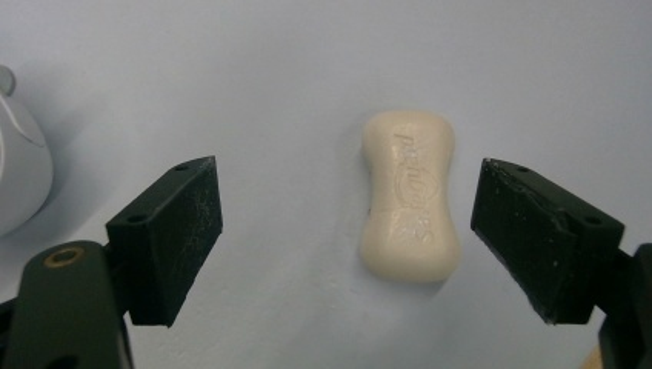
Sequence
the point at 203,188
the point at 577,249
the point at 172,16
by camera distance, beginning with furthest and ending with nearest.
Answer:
the point at 172,16 > the point at 203,188 > the point at 577,249

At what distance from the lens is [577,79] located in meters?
0.212

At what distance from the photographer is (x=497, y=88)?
0.213 metres

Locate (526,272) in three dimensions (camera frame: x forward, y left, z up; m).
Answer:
(0.082, -0.050, -0.022)

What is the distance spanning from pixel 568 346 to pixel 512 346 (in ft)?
0.095

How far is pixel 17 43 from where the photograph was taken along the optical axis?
9.39 inches

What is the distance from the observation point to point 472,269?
0.188 metres

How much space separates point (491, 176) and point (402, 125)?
88 mm

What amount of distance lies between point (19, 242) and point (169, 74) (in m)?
0.140

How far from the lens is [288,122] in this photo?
0.214 metres

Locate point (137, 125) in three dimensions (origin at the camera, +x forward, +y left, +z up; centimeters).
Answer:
(21.9, 12.4, 3.9)

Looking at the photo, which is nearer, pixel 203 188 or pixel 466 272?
pixel 203 188

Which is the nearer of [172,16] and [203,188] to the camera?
[203,188]

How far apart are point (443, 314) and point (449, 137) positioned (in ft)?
0.317

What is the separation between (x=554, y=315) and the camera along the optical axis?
75 millimetres

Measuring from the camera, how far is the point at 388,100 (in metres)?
0.215

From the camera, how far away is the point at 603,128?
0.204 metres
